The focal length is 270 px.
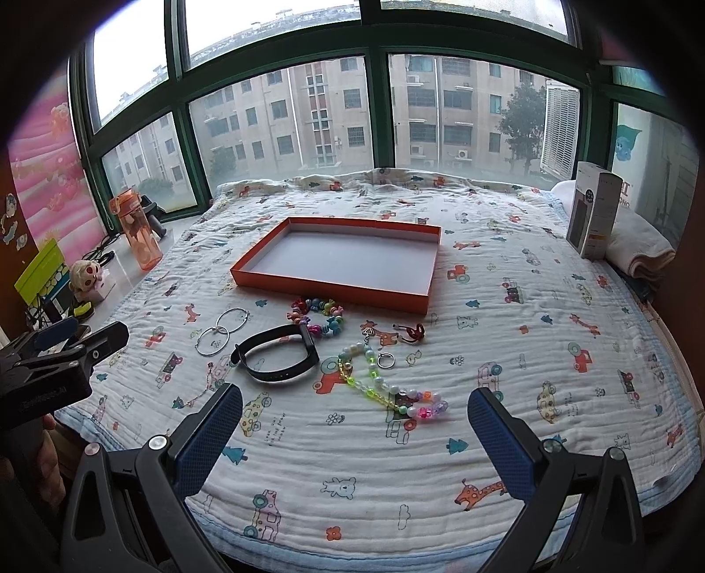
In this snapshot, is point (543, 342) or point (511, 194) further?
point (511, 194)

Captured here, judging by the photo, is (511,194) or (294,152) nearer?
(511,194)

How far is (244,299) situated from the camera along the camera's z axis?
1.255ft

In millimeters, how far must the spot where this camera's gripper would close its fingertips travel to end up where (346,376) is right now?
141

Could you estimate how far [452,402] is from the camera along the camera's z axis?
23.2 cm

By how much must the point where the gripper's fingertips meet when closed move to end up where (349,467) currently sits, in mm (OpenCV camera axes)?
(-4, 97, 66)

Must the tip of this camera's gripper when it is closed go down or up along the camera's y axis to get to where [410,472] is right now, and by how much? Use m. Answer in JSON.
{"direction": "down", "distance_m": 0.099}

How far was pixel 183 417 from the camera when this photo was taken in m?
0.235

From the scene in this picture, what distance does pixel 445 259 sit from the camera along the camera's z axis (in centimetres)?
41.1

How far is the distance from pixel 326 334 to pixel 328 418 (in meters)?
0.109

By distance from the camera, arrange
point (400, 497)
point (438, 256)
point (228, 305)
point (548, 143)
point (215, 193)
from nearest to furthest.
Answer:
point (400, 497) < point (228, 305) < point (438, 256) < point (548, 143) < point (215, 193)

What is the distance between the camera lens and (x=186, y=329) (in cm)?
34.5

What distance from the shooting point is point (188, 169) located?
27.29 inches

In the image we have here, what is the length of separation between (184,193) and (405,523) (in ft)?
3.571

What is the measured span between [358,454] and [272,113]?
0.816m

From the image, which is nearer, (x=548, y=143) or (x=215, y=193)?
(x=548, y=143)

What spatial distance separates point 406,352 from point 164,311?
39.7 centimetres

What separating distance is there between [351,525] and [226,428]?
14.1cm

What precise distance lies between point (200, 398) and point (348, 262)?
0.290 m

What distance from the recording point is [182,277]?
0.461 meters

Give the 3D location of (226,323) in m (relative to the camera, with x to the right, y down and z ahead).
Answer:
(-0.176, 0.026, 0.347)

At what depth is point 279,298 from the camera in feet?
1.233

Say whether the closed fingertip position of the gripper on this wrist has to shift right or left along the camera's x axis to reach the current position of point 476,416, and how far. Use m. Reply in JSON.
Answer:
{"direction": "right", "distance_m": 0.049}

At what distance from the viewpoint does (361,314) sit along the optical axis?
33.7 centimetres

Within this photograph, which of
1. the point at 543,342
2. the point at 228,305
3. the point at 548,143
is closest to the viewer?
the point at 543,342

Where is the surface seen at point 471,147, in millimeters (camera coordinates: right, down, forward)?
(321, -428, 597)

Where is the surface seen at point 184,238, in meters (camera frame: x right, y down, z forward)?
(-0.445, -0.176, 0.599)
